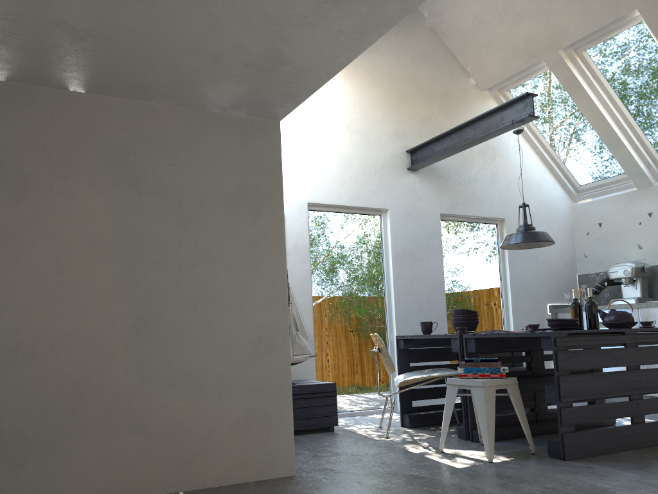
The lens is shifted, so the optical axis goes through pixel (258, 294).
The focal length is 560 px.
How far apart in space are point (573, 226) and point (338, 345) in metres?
3.75

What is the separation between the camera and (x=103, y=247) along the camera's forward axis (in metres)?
2.95

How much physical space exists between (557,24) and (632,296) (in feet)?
9.82

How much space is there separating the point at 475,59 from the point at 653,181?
7.77 ft

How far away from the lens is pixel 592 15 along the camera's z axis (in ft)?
17.4

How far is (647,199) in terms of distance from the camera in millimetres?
6287

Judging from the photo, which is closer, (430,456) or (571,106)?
(430,456)

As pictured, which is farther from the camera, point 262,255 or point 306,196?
point 306,196

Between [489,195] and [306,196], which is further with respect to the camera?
[489,195]

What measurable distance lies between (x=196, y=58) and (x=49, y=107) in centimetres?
84

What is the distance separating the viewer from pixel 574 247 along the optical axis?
7.09m

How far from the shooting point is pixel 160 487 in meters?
2.96

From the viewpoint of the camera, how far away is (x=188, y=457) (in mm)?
3037

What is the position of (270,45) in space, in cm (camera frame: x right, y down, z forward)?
(6, -113, 255)

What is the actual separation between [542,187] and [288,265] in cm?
371

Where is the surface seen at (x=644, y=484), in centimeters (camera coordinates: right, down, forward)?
(197, 97, 289)

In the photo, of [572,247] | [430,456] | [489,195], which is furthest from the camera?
[572,247]

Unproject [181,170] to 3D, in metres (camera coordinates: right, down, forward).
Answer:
(-0.43, -0.70, 3.16)

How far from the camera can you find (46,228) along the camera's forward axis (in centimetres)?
284

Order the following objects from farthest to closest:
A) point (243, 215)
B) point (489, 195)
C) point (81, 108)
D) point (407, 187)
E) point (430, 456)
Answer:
point (489, 195)
point (407, 187)
point (430, 456)
point (243, 215)
point (81, 108)

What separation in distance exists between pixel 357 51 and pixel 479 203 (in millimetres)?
4387

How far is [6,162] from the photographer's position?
2.79m

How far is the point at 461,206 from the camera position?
637 cm
